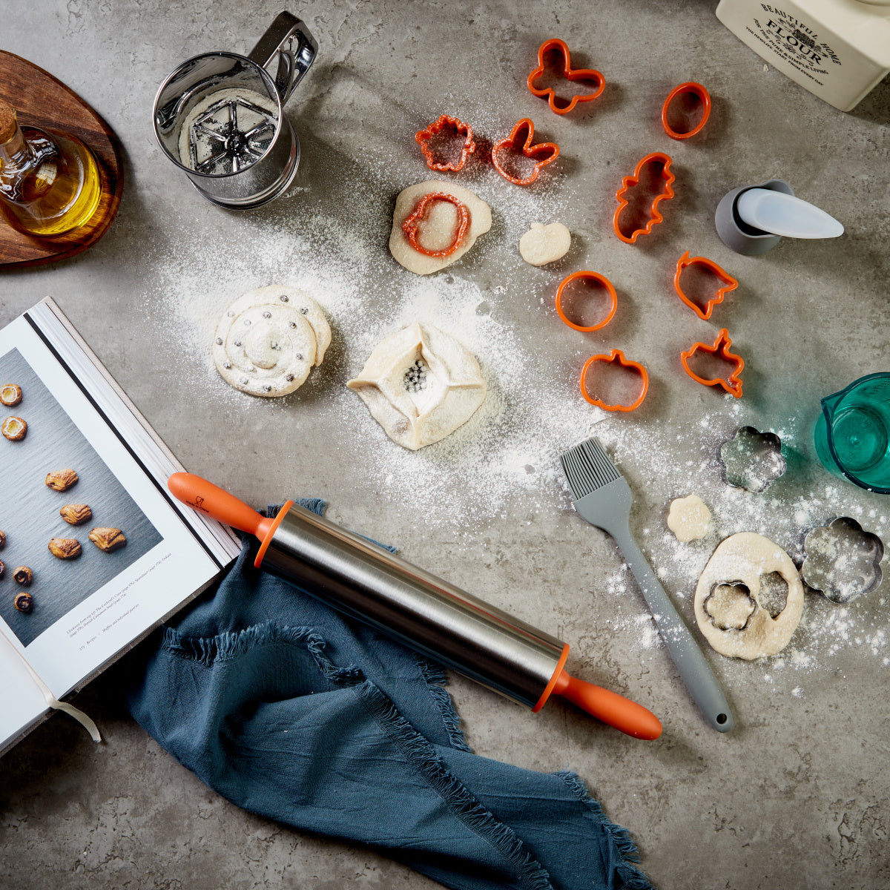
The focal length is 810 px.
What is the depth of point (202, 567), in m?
0.560
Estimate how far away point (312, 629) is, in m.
0.561
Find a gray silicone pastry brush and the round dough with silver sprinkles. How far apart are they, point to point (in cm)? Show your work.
Gray silicone pastry brush: at (613, 519), depth ≈ 56.1 cm
Round dough with silver sprinkles: at (271, 341), depth ≈ 56.6 cm
Offset across the image ≈ 26.8 cm
Depth offset = 56.6 - 56.1 = 0.5 cm
Total distance = √(offset across the image² + depth offset²) = √(26.8² + 0.5²) = 26.8 cm
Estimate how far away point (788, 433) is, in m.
0.582
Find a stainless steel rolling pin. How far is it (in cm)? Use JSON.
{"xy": [413, 608], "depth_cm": 52.6}
